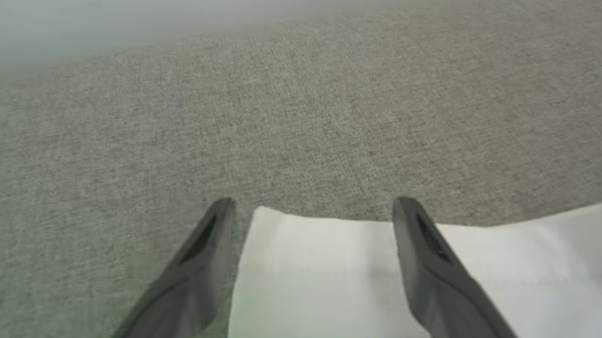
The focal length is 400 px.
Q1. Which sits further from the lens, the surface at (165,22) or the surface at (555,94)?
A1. surface at (165,22)

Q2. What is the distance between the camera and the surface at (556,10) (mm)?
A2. 185

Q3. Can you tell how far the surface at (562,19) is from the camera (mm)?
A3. 179

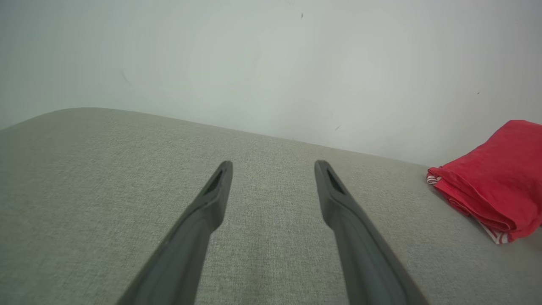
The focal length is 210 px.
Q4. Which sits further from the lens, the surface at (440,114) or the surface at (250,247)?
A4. surface at (440,114)

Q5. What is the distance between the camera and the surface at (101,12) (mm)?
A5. 419

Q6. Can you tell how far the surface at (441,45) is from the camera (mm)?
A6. 486

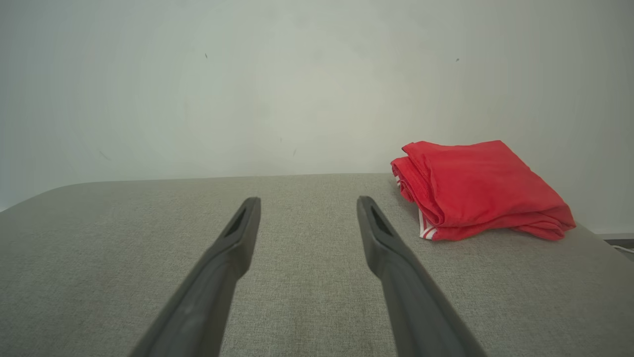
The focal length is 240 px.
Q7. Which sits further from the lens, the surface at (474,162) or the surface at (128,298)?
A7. surface at (474,162)

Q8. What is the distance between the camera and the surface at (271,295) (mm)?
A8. 224

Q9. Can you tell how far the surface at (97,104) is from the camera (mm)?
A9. 609

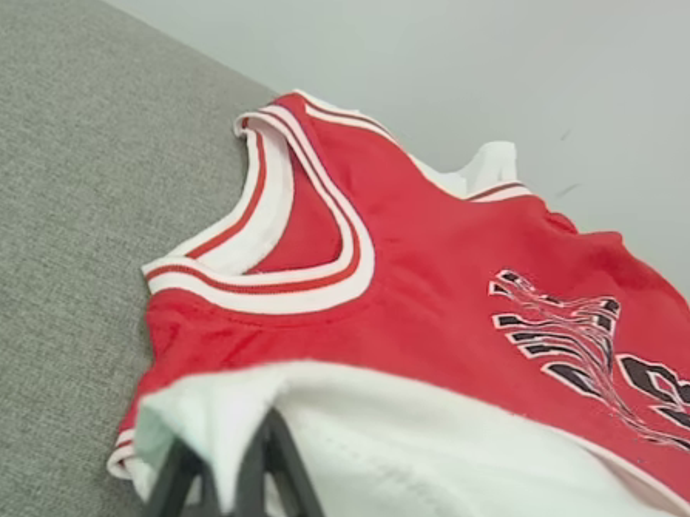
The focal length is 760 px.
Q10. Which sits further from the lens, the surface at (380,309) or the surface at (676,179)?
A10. surface at (676,179)

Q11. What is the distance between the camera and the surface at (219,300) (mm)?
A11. 233

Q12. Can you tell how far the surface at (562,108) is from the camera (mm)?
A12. 669

